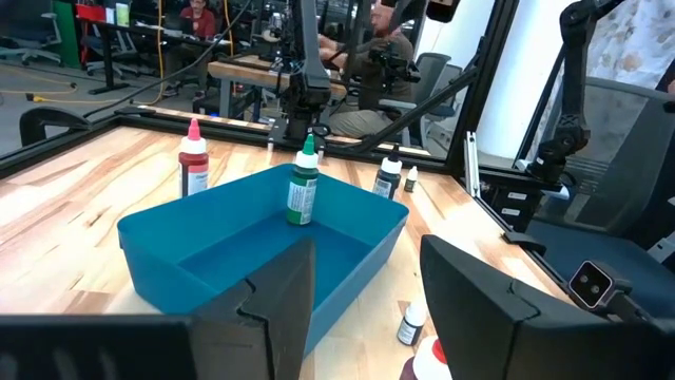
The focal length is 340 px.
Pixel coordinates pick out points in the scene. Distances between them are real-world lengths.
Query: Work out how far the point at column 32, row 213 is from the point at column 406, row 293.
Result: roughly 429 millimetres
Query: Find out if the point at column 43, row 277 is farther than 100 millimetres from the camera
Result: yes
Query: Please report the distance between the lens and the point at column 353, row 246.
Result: roughly 437 millimetres
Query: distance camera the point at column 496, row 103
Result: roughly 3437 millimetres
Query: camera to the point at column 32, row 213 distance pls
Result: roughly 380 millimetres
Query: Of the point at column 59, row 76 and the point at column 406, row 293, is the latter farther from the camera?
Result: no
